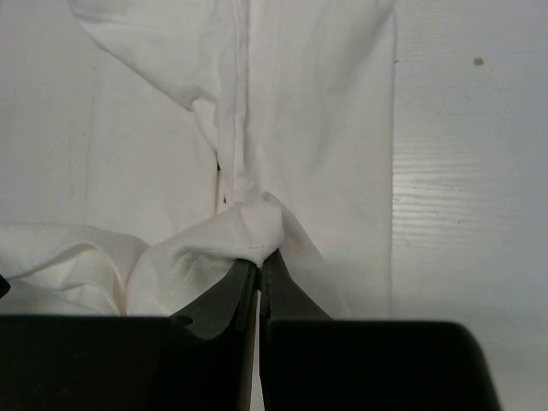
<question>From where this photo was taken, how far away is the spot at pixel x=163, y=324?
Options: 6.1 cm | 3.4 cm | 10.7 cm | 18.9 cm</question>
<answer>3.4 cm</answer>
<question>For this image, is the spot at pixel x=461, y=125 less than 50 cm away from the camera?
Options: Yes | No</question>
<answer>Yes</answer>
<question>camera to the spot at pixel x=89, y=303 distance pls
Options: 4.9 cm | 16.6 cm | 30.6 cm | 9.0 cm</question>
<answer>16.6 cm</answer>
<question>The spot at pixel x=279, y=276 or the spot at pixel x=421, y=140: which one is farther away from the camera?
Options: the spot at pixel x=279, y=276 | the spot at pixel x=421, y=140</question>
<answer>the spot at pixel x=421, y=140</answer>
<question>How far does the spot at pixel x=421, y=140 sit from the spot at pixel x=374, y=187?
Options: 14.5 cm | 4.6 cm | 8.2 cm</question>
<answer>4.6 cm</answer>
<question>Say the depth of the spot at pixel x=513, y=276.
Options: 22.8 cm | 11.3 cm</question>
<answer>22.8 cm</answer>
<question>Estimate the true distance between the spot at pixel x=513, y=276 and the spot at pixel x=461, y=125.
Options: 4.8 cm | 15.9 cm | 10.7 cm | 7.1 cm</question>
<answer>10.7 cm</answer>
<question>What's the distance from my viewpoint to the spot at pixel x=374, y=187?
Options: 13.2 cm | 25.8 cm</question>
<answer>25.8 cm</answer>
